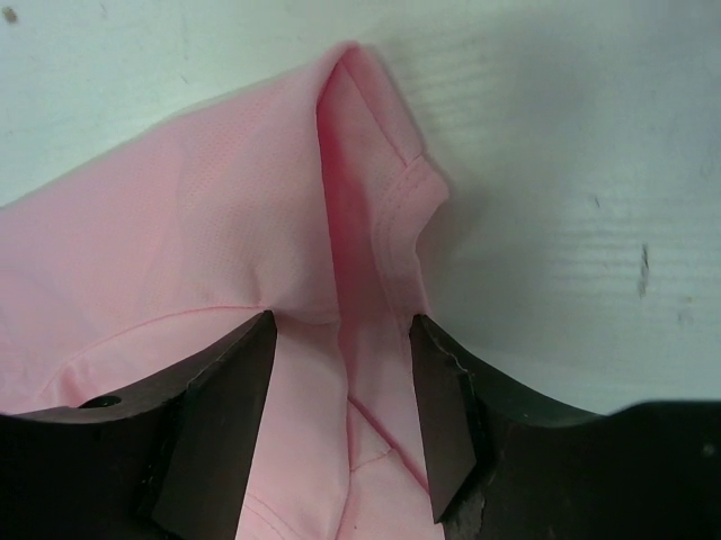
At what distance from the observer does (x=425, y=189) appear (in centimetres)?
12.9

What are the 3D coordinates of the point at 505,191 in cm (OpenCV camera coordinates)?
(4.1, -2.4, 12.5)

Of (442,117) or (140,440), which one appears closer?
(140,440)

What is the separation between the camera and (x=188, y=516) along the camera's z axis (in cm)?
7.8

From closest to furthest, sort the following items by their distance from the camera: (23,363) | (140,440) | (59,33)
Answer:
(140,440)
(59,33)
(23,363)

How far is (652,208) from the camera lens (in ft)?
0.377

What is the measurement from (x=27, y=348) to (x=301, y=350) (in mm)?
161

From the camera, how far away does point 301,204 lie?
13.9 cm

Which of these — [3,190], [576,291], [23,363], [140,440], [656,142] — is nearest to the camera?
[140,440]

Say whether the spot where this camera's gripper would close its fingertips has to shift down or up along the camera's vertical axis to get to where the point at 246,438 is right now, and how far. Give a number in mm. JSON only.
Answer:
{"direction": "down", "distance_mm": 26}

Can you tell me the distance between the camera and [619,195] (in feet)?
0.381

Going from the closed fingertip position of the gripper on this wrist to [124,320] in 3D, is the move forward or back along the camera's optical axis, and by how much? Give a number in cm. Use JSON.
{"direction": "forward", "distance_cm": 4.1}

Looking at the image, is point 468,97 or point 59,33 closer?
point 468,97

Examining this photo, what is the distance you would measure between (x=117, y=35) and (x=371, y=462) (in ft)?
0.591

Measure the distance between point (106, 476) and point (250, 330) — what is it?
0.072m

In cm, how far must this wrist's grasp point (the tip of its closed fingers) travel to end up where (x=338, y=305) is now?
0.8

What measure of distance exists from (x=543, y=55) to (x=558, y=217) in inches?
1.67

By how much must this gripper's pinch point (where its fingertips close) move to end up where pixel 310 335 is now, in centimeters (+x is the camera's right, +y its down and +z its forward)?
(-1.2, 0.5, 1.1)

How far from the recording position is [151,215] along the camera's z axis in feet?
0.535

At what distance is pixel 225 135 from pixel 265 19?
3.6 centimetres

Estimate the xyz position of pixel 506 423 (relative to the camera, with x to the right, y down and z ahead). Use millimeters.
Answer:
(21, 21, 62)

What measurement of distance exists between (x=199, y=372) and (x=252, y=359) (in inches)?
1.18

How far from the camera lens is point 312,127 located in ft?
0.422

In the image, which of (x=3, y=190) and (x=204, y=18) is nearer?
(x=204, y=18)

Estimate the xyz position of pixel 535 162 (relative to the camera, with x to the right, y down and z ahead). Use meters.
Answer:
(0.048, -0.031, 0.120)

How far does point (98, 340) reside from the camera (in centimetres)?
20.2

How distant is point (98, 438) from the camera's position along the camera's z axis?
4.9cm
